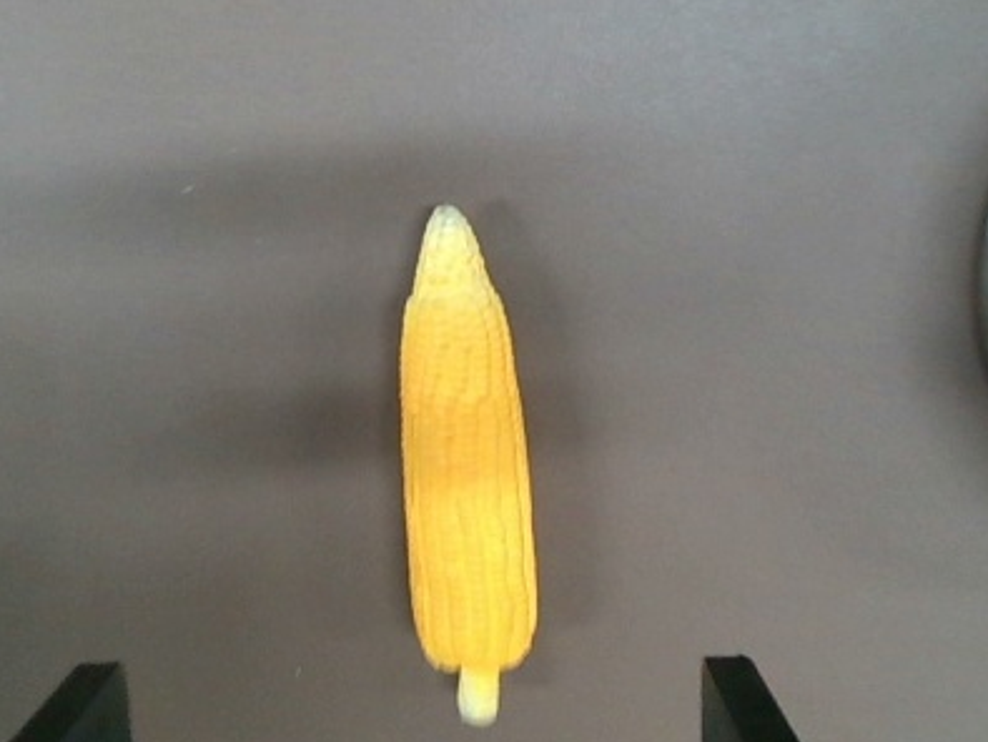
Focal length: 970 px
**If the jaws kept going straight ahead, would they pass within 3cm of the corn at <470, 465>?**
Yep

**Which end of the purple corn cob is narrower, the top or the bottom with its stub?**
The corn cob is yellow, not purple, and it tapers to a point at the top while a narrow stub sticks out at the bottom.

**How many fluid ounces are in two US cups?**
16 fluid ounces

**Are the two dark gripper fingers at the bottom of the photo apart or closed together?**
apart

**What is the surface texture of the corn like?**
bumpy, in lengthwise rows

